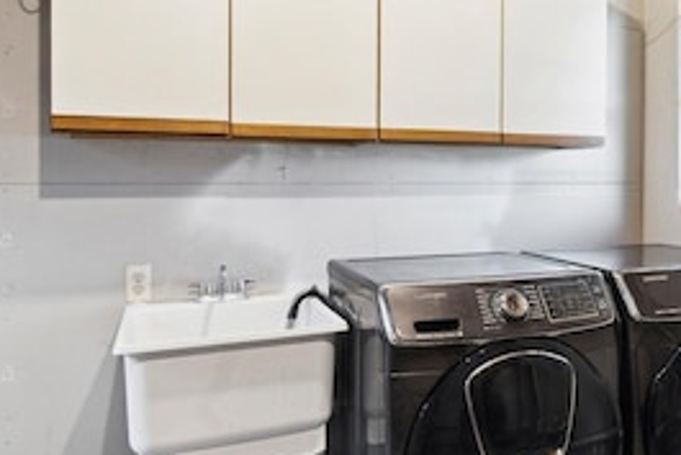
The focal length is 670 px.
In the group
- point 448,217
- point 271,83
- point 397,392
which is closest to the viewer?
point 397,392

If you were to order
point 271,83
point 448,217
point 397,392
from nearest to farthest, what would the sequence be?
point 397,392, point 271,83, point 448,217

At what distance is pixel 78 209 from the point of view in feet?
7.60

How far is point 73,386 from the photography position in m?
2.33

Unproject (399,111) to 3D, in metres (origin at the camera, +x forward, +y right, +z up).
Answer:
(2.22, 0.22, 0.38)

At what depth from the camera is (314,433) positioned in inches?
75.6

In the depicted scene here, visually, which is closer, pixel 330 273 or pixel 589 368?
pixel 589 368

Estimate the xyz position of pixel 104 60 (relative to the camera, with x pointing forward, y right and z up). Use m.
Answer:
(2.02, -0.62, 0.46)

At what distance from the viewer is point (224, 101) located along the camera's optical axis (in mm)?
2092

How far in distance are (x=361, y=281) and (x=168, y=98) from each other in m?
0.77

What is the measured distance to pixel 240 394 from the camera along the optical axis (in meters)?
1.82

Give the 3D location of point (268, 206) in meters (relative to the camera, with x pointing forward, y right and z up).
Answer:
(2.44, -0.22, 0.07)

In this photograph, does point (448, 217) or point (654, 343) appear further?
point (448, 217)

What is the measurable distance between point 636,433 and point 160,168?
1.71 m

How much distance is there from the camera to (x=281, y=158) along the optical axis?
2.44 metres

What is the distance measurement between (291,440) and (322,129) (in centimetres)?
94

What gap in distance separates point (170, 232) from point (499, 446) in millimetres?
1309

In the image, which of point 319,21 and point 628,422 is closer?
point 628,422

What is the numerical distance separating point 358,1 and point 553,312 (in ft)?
3.84

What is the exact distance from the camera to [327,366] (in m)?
1.88

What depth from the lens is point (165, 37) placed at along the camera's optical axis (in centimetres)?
205

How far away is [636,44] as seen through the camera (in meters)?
2.78

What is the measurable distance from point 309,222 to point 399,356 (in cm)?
95
